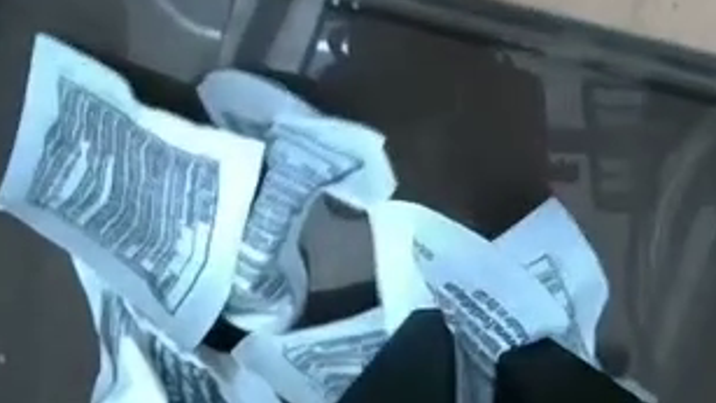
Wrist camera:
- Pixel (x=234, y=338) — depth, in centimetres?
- 15.0 centimetres.
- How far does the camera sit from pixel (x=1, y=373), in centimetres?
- 17.2 centimetres.
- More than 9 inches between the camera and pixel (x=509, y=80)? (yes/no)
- No.
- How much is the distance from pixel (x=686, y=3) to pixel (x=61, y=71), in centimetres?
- 11.8 centimetres.
